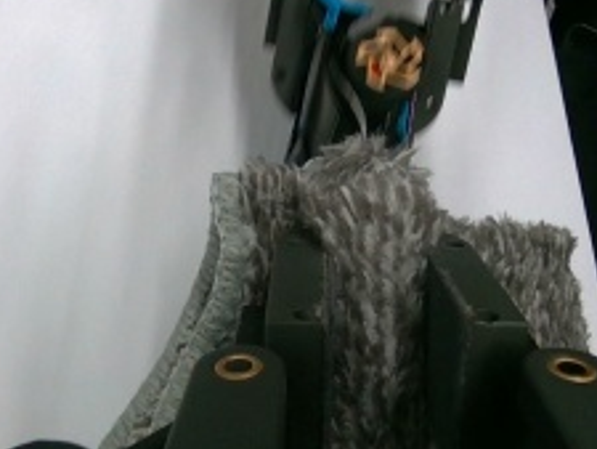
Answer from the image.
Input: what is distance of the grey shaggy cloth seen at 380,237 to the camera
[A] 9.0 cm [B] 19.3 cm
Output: A
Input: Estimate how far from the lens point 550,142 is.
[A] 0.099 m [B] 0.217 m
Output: B
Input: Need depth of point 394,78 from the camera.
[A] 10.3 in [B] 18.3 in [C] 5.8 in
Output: C
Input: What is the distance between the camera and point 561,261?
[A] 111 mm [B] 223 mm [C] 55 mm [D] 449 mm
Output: A
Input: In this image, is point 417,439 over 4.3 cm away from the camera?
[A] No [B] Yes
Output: B
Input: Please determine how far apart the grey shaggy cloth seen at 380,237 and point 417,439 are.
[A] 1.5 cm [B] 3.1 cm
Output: B
